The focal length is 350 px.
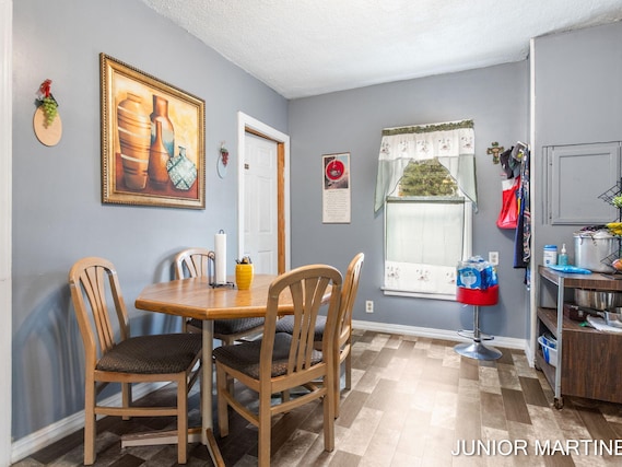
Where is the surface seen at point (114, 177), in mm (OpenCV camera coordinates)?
(-1191, -338, 2104)

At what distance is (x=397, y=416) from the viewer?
2.05m

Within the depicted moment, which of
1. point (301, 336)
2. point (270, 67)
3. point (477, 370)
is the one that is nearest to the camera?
point (301, 336)

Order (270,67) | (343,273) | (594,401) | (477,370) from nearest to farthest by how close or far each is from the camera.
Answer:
(594,401) < (477,370) < (270,67) < (343,273)

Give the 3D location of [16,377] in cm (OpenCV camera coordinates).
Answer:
(-140, 69, 166)

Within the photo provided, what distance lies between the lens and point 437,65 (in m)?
3.24

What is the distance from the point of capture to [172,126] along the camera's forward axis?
8.18 feet

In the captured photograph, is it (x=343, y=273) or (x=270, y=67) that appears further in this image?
(x=343, y=273)

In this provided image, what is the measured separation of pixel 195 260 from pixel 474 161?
2.68 m

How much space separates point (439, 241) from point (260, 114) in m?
2.22

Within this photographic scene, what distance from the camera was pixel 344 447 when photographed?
174 centimetres

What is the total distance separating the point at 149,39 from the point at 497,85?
296cm

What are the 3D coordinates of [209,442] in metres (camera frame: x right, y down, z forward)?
(-0.50, 1.02, 1.69)

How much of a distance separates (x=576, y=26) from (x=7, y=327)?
13.2 feet

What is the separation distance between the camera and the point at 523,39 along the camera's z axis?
2.79 meters

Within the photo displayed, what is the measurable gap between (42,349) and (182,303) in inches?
32.9

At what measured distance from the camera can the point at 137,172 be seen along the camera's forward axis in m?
2.24

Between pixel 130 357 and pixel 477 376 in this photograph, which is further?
pixel 477 376

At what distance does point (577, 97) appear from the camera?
2597 millimetres

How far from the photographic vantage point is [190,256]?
260cm

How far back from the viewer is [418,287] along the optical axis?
11.6 ft

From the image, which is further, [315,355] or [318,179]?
[318,179]

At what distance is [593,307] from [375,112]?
2566 millimetres
